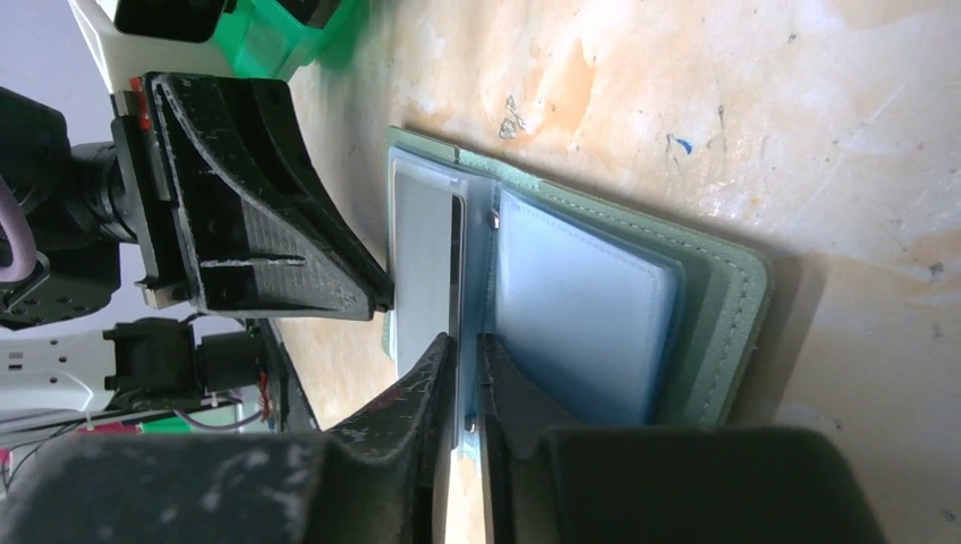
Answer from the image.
**Question:** Compute the lateral displacement of the card holder at (702,306) from the center of the fingertips. No need to be exact. Reply in plain English.
**Answer:** Best guess: 4 centimetres right.

**Question:** For this image, determine the depth of the card holder at (702,306). No need to be exact. Reply in plain English.
**Answer:** Maybe 9 centimetres.

